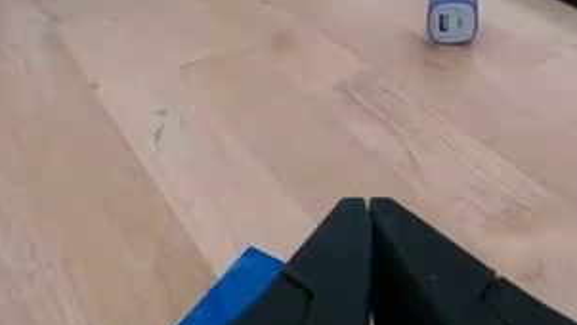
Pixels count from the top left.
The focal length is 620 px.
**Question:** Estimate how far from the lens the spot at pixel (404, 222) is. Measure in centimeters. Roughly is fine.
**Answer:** I'd say 9 centimeters.

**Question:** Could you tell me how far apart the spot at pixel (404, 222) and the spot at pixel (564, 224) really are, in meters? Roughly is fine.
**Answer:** Close to 0.19 meters.

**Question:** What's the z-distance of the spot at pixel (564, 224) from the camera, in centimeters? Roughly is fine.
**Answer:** Looks like 25 centimeters.

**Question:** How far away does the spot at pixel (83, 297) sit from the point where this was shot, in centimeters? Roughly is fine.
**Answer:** 23 centimeters or so.

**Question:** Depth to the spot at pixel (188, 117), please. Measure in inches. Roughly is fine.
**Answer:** Roughly 13 inches.

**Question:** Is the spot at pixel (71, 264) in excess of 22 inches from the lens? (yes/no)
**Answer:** no

